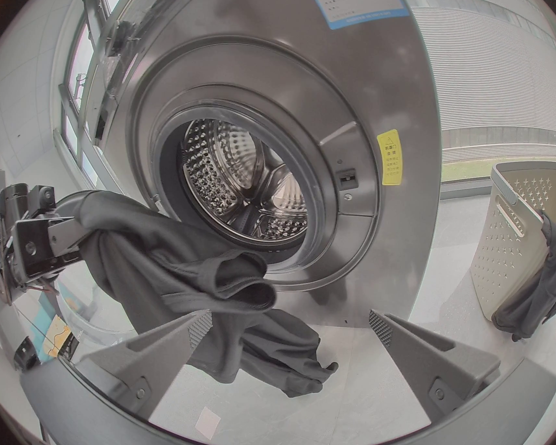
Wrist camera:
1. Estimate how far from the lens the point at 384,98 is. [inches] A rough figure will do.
4 inches
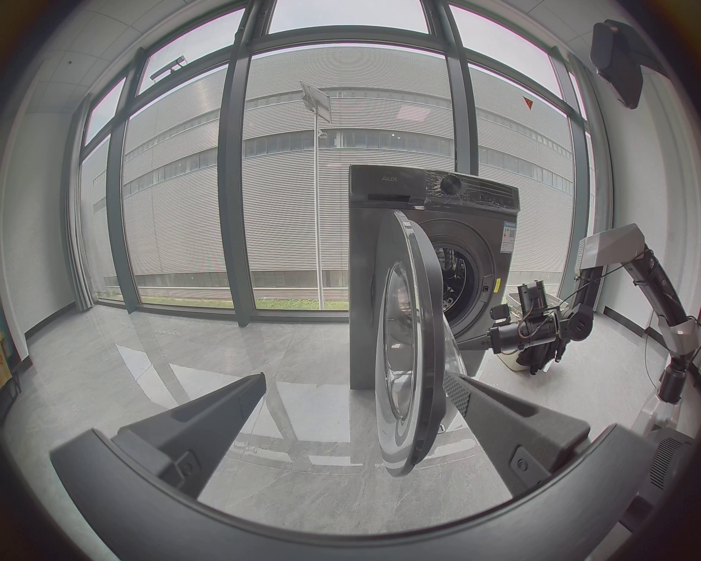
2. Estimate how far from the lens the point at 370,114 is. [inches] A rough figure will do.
37 inches
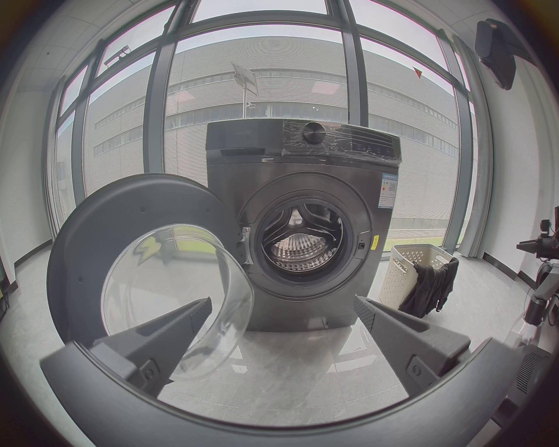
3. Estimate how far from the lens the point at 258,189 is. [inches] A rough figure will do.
16 inches
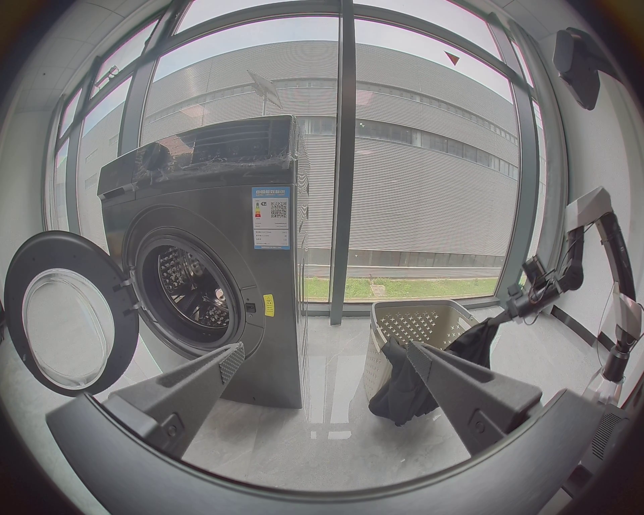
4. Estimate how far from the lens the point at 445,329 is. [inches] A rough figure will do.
24 inches
